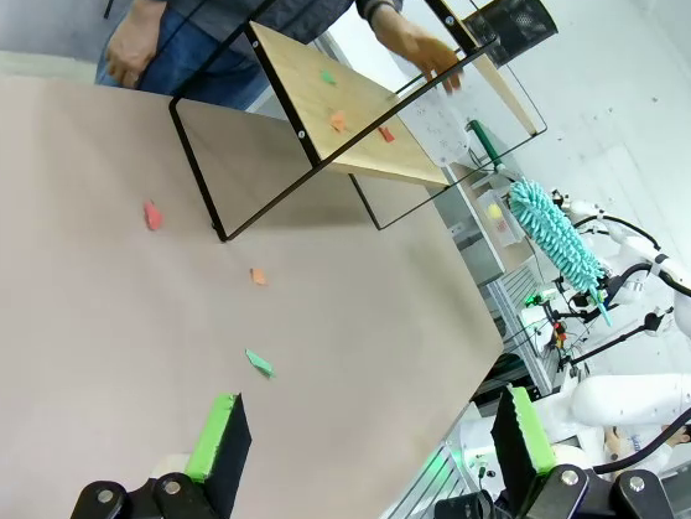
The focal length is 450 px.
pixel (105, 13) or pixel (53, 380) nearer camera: pixel (53, 380)
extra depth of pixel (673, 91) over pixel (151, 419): 246 cm
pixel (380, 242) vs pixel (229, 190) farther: pixel (380, 242)
